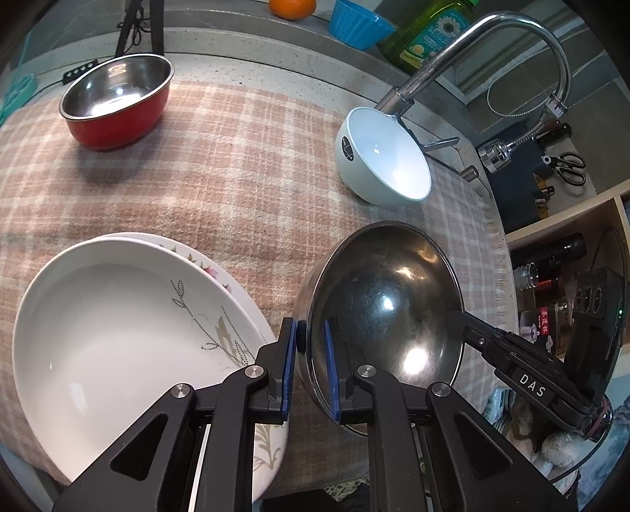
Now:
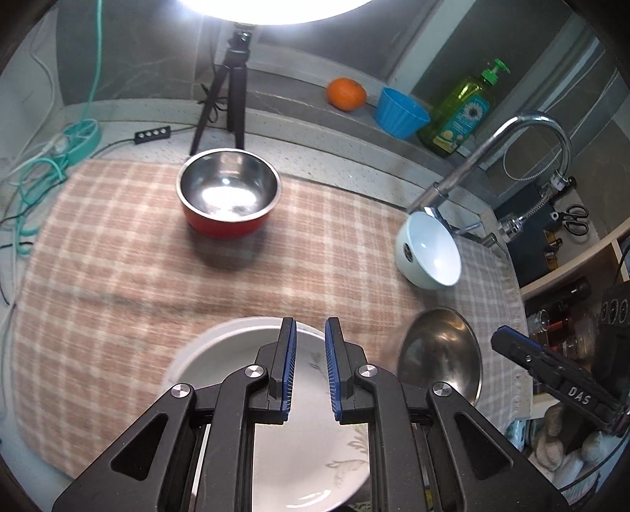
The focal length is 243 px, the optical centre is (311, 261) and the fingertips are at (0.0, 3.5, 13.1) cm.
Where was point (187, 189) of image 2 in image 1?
[75, 105]
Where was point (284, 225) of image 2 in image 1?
[185, 127]
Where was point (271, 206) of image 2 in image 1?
[151, 94]
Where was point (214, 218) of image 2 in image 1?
[82, 118]
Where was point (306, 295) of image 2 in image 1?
[193, 206]
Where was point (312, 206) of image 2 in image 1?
[228, 107]
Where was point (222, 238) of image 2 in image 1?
[105, 147]
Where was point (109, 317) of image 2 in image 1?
[4, 259]
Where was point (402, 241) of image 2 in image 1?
[341, 136]
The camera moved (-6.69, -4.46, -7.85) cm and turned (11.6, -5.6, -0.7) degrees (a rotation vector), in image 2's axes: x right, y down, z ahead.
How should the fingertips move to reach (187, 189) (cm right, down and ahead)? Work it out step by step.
Match in image 1: (75, 105)
Lens distortion: too large to triangulate
Depth by eye ≈ 22.6 cm
Right of the camera ≈ -13.1 cm
Down from the camera ≈ -7.7 cm
From the fingertips = (right, down, depth) − fingertips = (-13.1, -7.7, 22.6) − (0.0, 3.5, 13.1) = (-13.1, -11.2, 9.5) cm
Would closing now pinch that exact spot? no
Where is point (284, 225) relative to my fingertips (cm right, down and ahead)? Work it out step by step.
Match in image 1: (185, 127)
Lens distortion: too large to triangulate
Depth by eye ≈ 29.4 cm
Right of the camera = (x − centre x) × depth ÷ focal length = (284 − 311) × 29.4 ÷ 243 = -3.3 cm
Down from the camera = (y − centre y) × depth ÷ focal length = (225 − 261) × 29.4 ÷ 243 = -4.4 cm
From the fingertips = (right, down, depth) − fingertips = (-3.3, -4.4, 29.4) − (0.0, 3.5, 13.1) = (-3.3, -7.9, 16.3) cm
Would closing now pinch that exact spot? no
